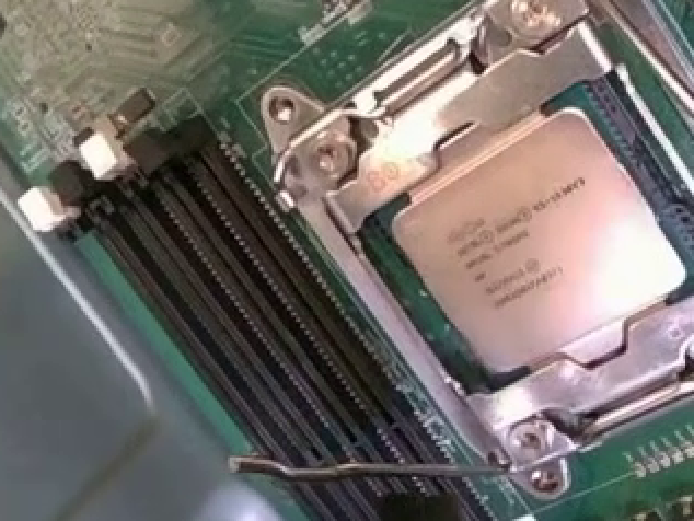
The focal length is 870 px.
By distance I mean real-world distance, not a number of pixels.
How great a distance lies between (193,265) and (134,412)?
36 mm

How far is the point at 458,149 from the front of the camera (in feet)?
0.512

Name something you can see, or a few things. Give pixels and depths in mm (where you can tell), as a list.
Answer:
- cpu (541, 248): 156 mm
- thin wire lever (371, 467)

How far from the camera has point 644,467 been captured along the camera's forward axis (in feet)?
0.572

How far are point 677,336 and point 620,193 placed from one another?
0.029 m

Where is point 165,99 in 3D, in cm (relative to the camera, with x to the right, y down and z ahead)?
(-3.7, -3.3, 17.8)

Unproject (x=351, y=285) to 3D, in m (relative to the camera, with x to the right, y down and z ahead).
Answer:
(0.001, 0.005, 0.179)

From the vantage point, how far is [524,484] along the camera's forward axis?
7.22 inches

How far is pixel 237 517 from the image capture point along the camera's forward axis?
204 millimetres

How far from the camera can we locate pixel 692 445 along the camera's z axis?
6.66 inches

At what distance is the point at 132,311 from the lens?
0.197 meters

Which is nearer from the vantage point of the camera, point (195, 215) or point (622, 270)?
point (622, 270)

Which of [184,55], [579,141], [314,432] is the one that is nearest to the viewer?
[579,141]

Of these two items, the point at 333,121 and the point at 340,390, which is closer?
the point at 333,121

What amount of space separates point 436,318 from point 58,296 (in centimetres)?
8.4

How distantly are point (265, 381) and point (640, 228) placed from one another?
8.7 cm

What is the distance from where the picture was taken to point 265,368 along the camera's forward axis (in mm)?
190

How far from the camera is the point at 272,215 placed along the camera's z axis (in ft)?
0.590
